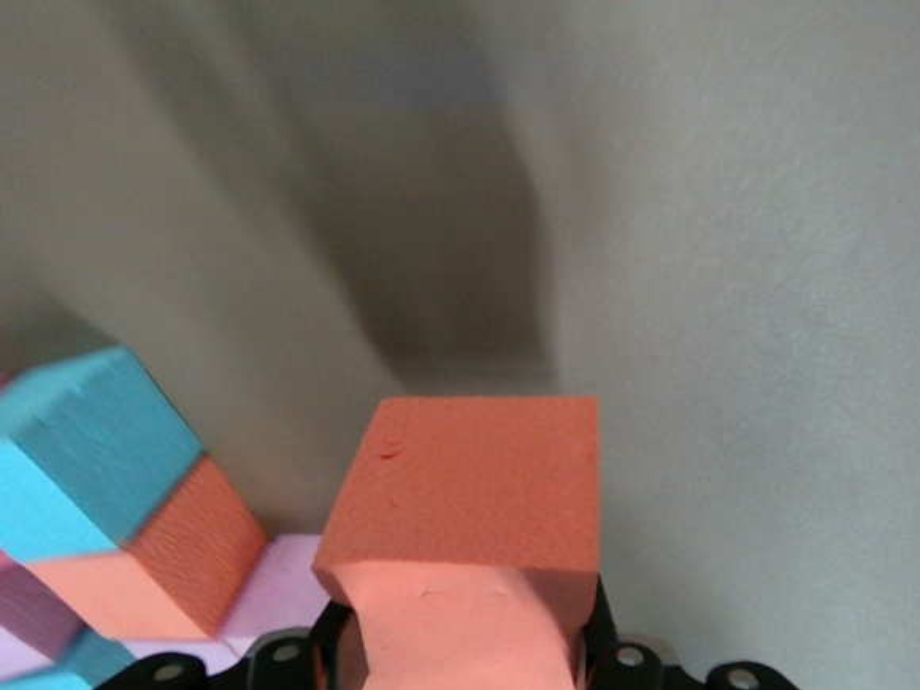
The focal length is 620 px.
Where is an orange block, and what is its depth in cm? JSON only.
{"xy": [167, 587], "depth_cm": 26.0}
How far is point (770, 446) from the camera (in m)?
0.238
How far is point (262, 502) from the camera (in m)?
0.304
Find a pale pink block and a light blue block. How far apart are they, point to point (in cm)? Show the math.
Pale pink block: at (283, 595), depth ~ 28.6 cm
Light blue block: at (97, 448), depth ~ 23.9 cm
Gap in the image plane ~ 9.2 cm
Depth gap = 28.6 - 23.9 = 4.7 cm
Distance = sqrt(gap in the image plane**2 + depth gap**2) = sqrt(9.2**2 + 4.7**2) = 10.3 cm
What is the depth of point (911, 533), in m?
0.253
